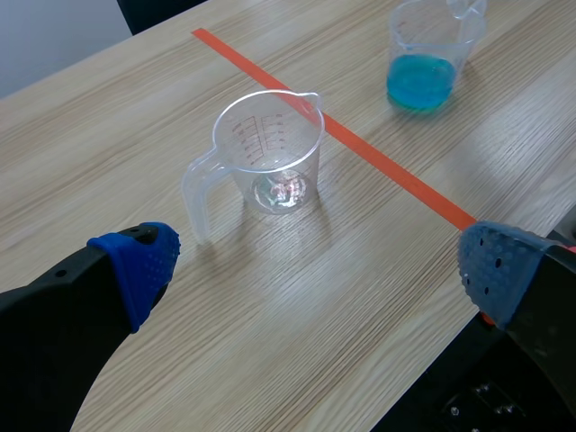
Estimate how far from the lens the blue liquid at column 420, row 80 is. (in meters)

0.375 m

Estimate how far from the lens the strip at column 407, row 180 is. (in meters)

0.360 m

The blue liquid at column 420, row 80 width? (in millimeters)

71 mm

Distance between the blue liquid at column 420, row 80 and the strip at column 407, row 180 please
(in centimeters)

11.2 cm

